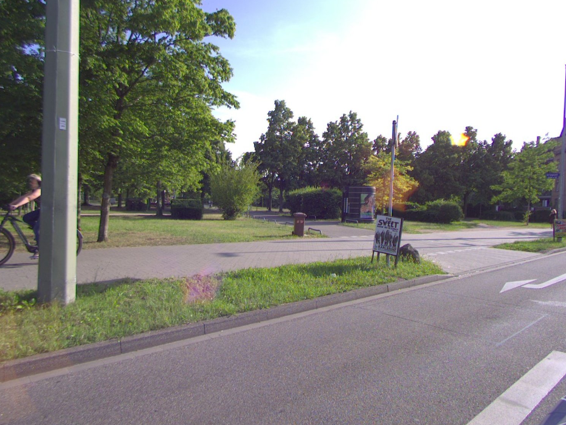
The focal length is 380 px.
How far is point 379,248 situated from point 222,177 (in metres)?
20.1

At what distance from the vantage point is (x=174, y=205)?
91.2ft

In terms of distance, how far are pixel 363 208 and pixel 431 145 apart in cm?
3242

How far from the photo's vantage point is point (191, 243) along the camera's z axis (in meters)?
11.2

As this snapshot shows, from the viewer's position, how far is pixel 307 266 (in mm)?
8076

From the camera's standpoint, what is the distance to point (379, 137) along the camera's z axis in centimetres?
5176

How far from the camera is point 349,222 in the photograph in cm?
2815

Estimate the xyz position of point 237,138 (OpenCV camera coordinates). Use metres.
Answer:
(-1.63, -2.52, 13.33)

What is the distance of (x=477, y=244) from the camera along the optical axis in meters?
15.5

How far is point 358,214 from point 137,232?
17.4 metres

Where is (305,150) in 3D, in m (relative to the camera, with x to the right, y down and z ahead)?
(2.94, -7.75, 48.91)

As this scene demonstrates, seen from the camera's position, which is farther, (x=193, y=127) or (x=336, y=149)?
(x=336, y=149)

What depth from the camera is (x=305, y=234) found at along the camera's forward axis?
51.0ft

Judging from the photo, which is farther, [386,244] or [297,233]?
[297,233]

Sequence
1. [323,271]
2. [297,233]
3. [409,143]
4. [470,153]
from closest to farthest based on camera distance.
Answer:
[323,271]
[297,233]
[409,143]
[470,153]

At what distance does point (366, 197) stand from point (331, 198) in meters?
5.23

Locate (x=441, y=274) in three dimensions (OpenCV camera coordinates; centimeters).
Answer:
(359, 136, 873)

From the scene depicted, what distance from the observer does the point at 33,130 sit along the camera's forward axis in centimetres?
1709

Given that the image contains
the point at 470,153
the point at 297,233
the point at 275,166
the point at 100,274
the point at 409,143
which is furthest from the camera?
the point at 470,153

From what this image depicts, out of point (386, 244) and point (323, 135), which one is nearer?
point (386, 244)

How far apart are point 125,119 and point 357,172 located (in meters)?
43.6

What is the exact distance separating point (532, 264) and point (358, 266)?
6.13 m

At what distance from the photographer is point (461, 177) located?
54711 mm
